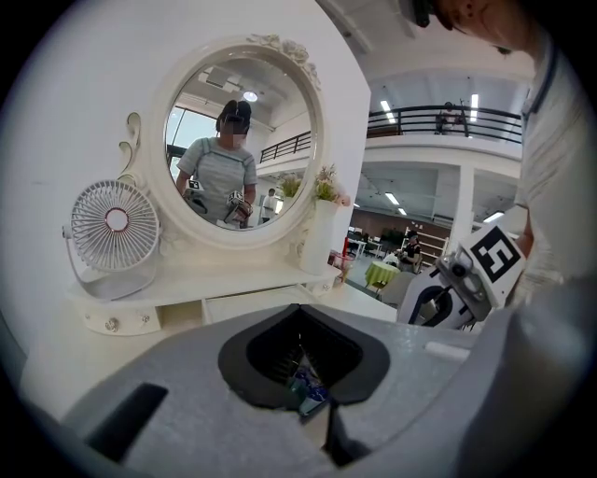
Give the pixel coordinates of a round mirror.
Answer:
(244, 139)

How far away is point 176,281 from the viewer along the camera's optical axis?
23.0 cm

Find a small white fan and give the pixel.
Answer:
(117, 224)

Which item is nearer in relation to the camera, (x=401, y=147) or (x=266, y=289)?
(x=266, y=289)

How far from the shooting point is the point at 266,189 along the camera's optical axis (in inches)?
17.11

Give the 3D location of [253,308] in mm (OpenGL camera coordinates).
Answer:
(-90, -147, -253)

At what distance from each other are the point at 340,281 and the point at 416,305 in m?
0.445

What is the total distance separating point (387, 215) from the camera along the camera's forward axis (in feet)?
15.932

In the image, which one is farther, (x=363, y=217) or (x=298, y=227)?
(x=363, y=217)

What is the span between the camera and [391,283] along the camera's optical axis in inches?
38.92

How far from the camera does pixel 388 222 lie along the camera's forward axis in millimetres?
4793

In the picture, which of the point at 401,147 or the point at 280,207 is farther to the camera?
the point at 401,147

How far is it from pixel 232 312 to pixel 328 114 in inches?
28.43

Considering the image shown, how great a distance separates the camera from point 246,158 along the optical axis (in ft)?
1.204

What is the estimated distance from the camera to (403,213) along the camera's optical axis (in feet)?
14.980

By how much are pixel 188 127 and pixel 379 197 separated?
5.194 metres

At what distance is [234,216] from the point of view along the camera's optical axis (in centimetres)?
37.4

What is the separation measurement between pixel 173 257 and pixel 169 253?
0.047ft

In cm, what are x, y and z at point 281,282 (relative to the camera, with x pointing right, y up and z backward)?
(-4.6, -12.7, -36.0)
